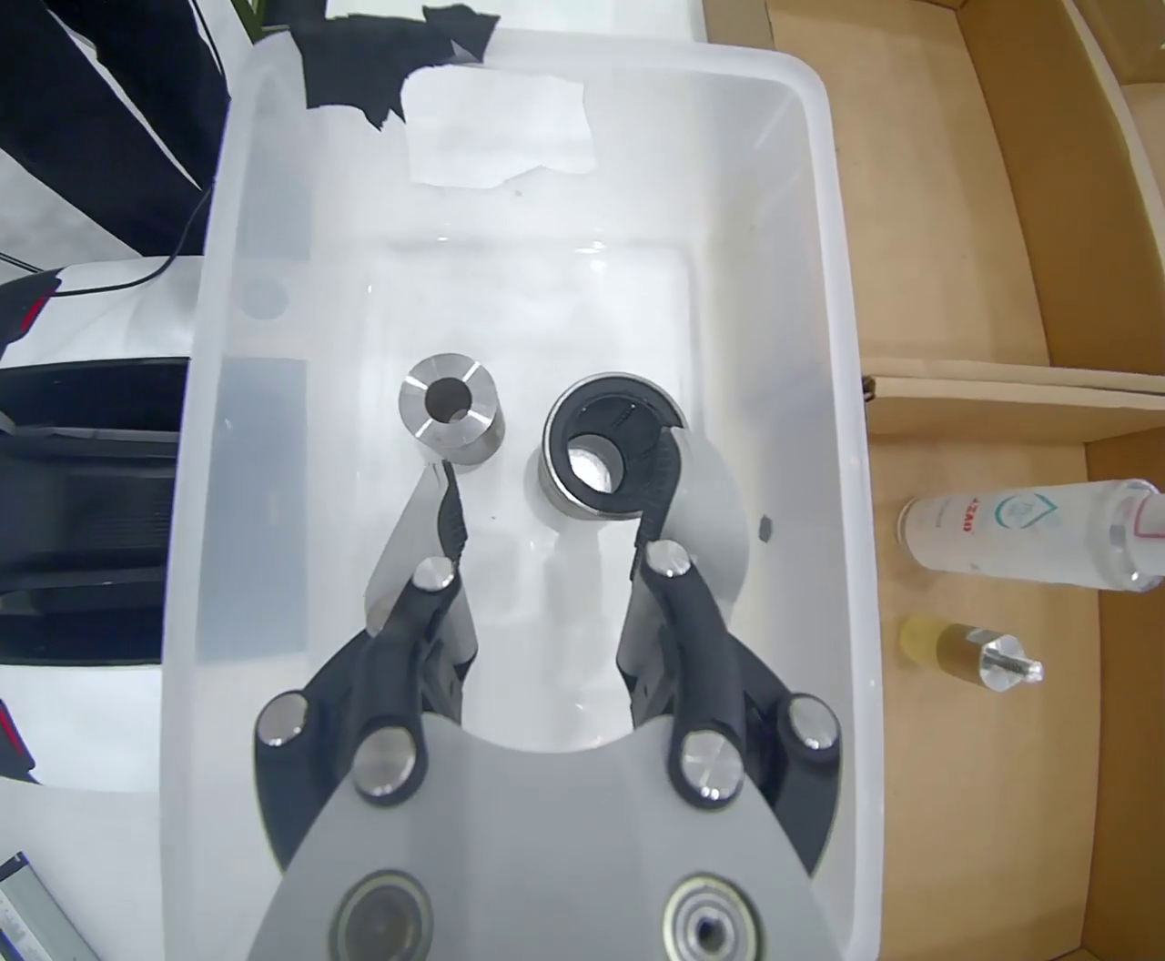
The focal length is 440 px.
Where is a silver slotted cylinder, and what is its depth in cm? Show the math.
Pixel: (447, 401)
Opposite edges: (420, 442), (489, 374)
Apparent size = sqrt((489 - 420)**2 + (442 - 374)**2) = 97 px
Real size ~ 3.7 cm
Distance from the camera = focal length * real size / apparent size = 440 * 3.7 / 97 = 16.8 cm
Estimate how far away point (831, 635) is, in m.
0.13
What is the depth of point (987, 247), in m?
0.24
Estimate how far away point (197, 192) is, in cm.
55.7
